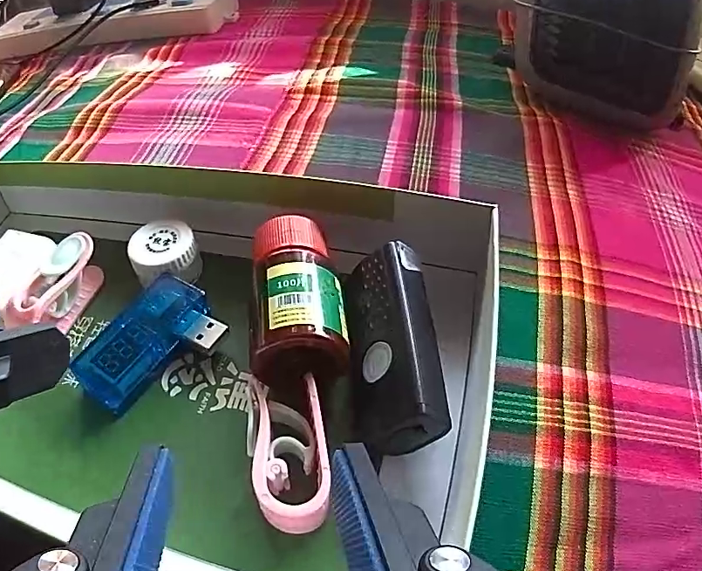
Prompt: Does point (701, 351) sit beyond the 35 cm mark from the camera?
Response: No.

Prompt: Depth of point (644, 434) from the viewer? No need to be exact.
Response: 17 cm.

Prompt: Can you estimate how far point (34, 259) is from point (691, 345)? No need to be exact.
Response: 28 cm.

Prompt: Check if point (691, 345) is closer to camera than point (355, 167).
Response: Yes.

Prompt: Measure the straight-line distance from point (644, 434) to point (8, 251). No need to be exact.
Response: 26 cm.

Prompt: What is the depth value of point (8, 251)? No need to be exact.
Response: 19 cm.

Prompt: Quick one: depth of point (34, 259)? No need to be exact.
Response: 19 cm.

